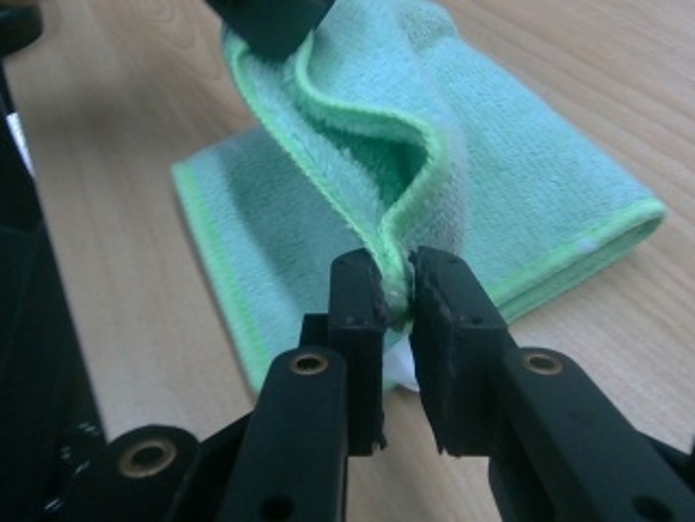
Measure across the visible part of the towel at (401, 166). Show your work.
Actual span ≈ 13.4 cm
Endpoints: (189, 225), (564, 122)
Span in pixels = √((564 − 189)² + (225 − 122)²) = 389 px
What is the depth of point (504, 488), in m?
0.07
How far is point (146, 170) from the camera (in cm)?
21.2
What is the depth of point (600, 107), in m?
0.19
